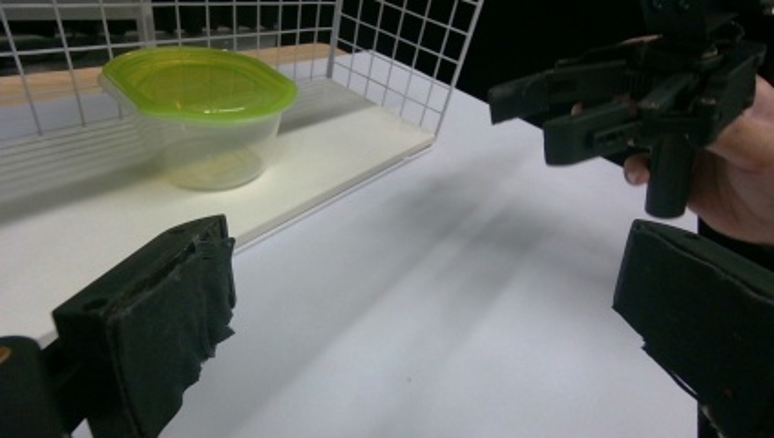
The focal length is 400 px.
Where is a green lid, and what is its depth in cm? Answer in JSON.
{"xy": [198, 84], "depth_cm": 27.2}
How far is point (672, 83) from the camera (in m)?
0.200
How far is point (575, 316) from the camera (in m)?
0.273
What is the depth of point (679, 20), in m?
0.220
